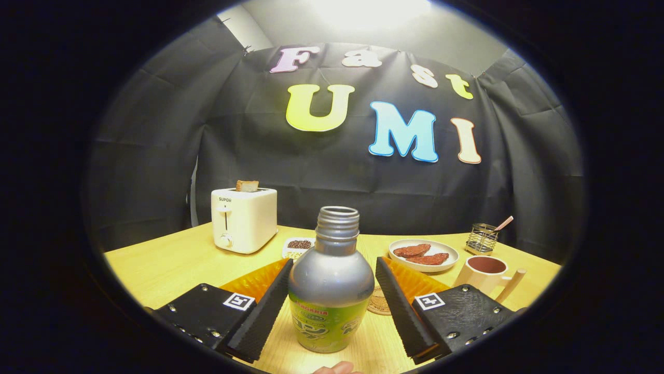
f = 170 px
Prompt: Can you tell how far pixel (373,319) is from the camera?
Response: 0.169 m

Prompt: Camera-to-pixel (222,200) range?
Response: 0.317 m

Prompt: Judging from the image, how far is pixel (458,236) from the bottle seen at (330,290)?
Response: 0.731 m

